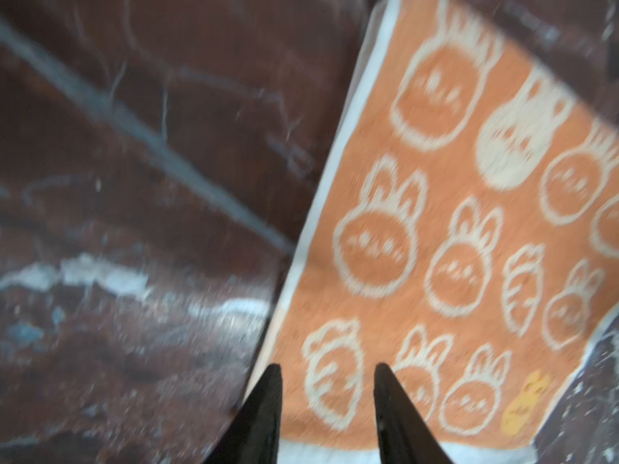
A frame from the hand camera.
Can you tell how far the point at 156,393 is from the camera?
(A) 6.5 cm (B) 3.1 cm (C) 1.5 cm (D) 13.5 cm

D

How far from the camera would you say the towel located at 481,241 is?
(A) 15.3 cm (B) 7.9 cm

A

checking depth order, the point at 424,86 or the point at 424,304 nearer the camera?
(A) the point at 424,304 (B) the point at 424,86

B

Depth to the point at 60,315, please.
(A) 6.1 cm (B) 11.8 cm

B

